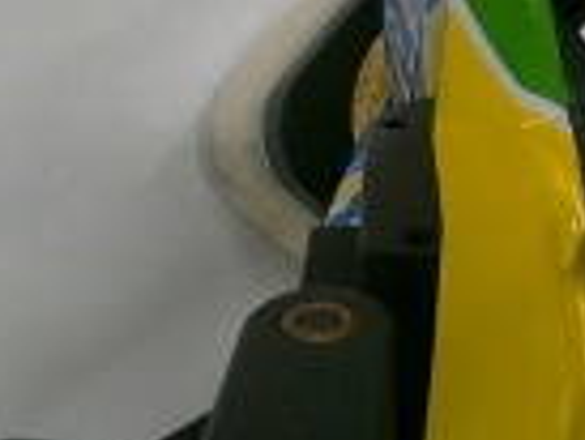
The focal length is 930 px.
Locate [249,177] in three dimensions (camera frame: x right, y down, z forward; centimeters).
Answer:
(-1.1, -1.2, 26.4)

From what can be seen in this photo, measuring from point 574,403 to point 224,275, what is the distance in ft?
0.671

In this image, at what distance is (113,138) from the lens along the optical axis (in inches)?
10.39

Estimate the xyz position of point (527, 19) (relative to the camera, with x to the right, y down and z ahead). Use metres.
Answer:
(0.024, -0.021, 0.093)

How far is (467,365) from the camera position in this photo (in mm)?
79

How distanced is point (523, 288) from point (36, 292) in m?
0.200

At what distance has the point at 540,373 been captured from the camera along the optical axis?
7.7 cm

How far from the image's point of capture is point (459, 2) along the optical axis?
0.096m

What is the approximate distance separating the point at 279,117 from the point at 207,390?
0.108 m

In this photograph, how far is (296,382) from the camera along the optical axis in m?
0.070

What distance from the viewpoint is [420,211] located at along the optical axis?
90 mm

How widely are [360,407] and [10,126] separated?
20.8cm

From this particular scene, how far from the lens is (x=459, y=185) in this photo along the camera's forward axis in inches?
3.47

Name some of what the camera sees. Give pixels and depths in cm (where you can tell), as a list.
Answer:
- round white-rimmed container [249,117]
- bag [501,296]: 8.1 cm

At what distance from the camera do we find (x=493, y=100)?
0.300 feet
